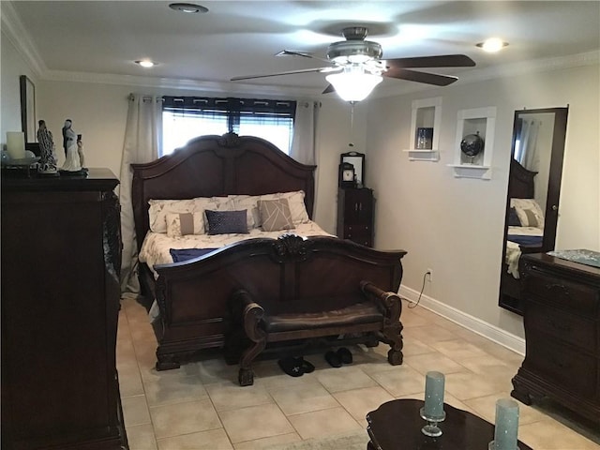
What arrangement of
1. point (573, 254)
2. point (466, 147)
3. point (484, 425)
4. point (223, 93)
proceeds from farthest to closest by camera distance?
point (223, 93) → point (466, 147) → point (573, 254) → point (484, 425)

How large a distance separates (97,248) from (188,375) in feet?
5.24

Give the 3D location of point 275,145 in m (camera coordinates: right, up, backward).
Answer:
(-0.28, 0.89, -5.80)

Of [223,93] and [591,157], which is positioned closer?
[591,157]

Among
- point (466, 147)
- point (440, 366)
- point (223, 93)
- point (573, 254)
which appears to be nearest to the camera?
point (573, 254)

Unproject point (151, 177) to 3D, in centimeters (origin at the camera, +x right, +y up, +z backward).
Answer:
(-154, 49, -536)

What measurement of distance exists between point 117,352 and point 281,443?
69.3 inches

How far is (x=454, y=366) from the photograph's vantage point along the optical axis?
12.8 feet

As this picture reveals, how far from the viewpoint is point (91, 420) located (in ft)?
7.98

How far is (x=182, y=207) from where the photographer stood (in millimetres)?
5273

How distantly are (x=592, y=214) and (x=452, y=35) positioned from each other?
5.25 feet

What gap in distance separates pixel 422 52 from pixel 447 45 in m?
0.26

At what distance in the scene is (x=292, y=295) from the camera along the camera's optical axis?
3.98 metres

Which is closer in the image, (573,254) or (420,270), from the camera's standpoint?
(573,254)

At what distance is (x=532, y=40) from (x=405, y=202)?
2584mm

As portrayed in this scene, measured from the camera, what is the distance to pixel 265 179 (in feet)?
19.0

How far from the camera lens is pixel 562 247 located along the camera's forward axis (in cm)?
376

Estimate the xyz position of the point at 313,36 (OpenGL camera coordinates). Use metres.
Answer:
(0.08, 1.12, -3.07)

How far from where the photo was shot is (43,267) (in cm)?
226

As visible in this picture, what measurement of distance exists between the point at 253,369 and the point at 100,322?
1.58 meters

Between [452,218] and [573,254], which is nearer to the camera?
[573,254]

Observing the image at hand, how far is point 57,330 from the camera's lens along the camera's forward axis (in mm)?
2326

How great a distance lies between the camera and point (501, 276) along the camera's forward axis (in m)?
4.32
